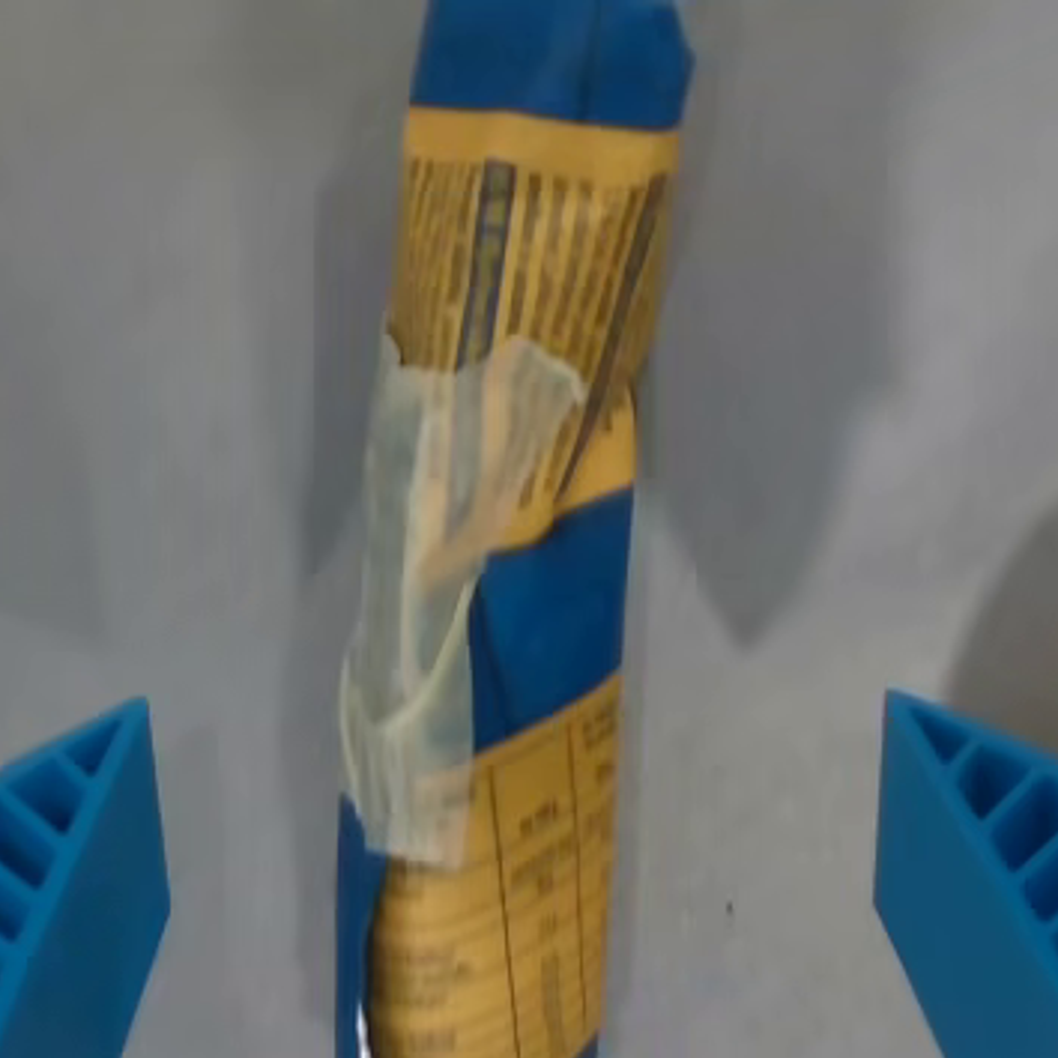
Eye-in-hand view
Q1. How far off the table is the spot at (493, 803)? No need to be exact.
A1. 32 mm

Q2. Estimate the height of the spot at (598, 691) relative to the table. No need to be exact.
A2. 17 mm

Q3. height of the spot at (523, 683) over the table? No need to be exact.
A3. 27 mm

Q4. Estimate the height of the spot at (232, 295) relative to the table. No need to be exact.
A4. 0 mm

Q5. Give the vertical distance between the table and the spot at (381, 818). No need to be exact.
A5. 36 mm

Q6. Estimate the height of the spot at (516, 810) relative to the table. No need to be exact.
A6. 30 mm

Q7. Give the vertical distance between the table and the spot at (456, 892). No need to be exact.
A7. 36 mm

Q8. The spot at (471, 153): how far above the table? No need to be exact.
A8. 30 mm

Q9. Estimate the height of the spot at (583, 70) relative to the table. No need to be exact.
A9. 34 mm

